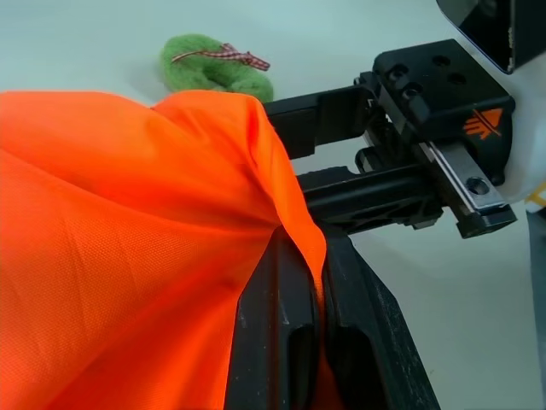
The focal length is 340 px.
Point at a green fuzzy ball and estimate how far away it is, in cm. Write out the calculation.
Pixel: (198, 72)
Edge pixels: (160, 59), (258, 72)
Apparent size = √((258 - 160)² + (72 - 59)²) = 99 px
True size ≈ 6.7 cm
Distance from the camera = focal length × true size / apparent size = 340 × 6.7 / 99 = 23.0 cm
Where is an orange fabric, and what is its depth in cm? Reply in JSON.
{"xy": [141, 213], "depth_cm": 9.5}
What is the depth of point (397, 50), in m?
0.11
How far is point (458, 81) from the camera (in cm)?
10.6
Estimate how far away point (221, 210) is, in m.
0.10
